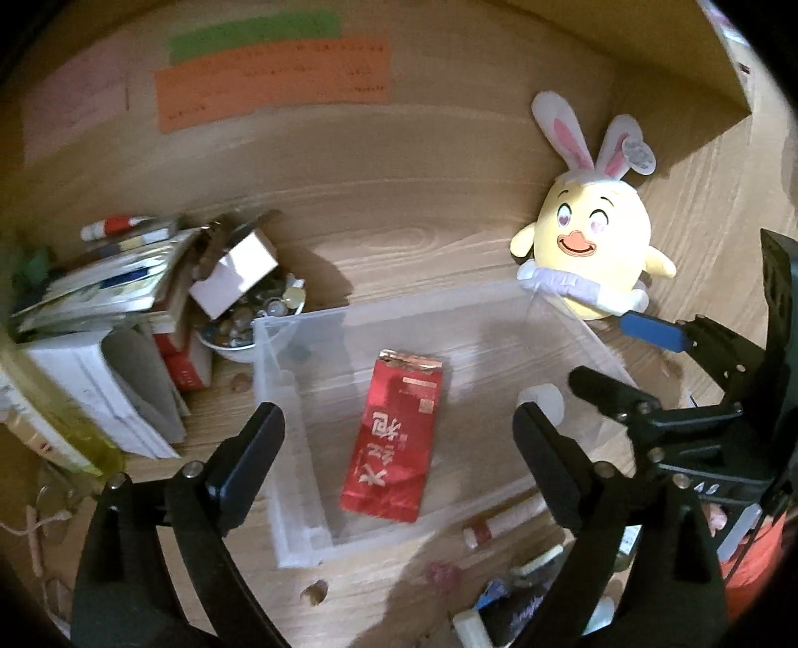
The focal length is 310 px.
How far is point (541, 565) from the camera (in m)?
0.133
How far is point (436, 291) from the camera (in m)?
0.243
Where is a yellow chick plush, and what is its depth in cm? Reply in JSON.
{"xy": [596, 243], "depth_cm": 26.9}
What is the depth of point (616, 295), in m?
0.259
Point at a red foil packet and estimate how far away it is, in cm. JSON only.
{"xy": [393, 438], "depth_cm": 21.4}
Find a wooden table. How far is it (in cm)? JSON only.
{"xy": [424, 240], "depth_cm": 34.6}
